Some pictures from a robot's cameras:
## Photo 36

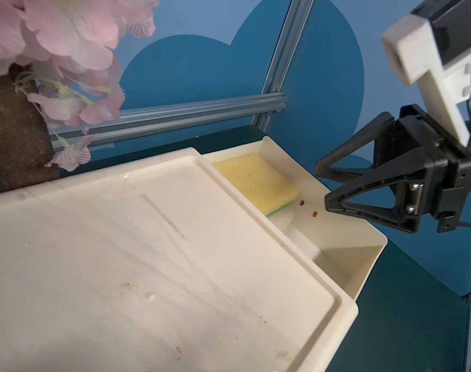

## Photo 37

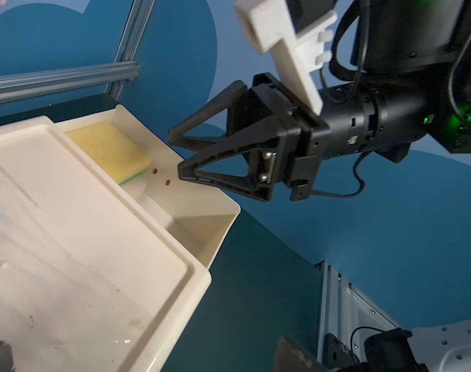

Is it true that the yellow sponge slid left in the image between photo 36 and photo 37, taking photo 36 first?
Yes.
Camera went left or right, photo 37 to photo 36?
Left.
